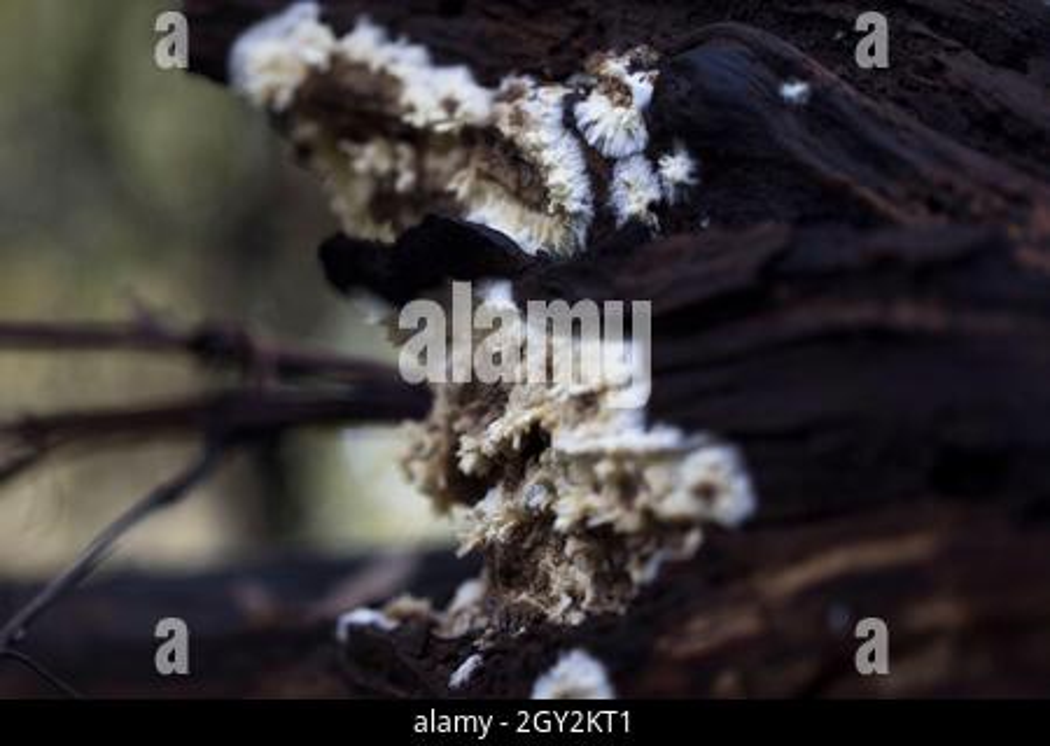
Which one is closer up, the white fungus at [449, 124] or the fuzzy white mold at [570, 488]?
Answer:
Looks like the fuzzy white mold.
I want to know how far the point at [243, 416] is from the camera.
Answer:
About 58.0 cm from the camera.
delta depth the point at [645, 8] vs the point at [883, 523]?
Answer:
I'd say 12.6 cm.
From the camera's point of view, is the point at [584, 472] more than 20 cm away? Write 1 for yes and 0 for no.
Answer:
1
